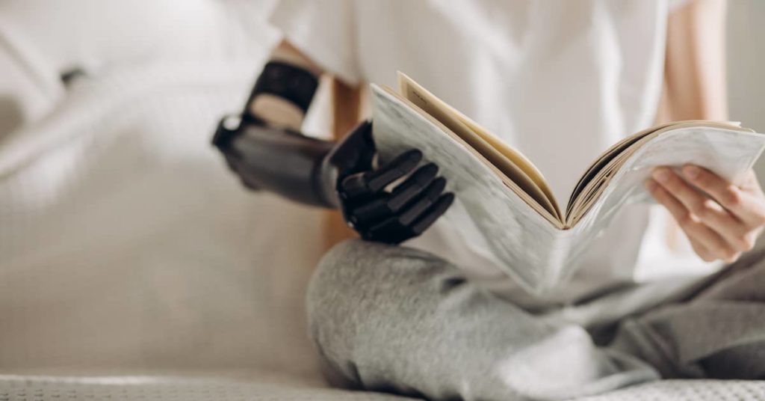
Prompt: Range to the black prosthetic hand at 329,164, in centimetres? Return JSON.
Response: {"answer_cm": 99.2}

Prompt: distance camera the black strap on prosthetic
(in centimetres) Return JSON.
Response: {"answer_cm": 122.5}

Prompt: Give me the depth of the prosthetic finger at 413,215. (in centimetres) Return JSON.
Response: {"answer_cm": 93.5}

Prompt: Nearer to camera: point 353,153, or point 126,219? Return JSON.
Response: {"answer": "point 353,153"}

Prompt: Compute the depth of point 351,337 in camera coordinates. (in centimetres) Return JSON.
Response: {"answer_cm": 95.3}

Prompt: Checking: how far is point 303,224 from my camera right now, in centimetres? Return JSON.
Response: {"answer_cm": 133.8}

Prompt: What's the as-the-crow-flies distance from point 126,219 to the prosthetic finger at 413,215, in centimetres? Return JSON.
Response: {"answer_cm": 50.7}

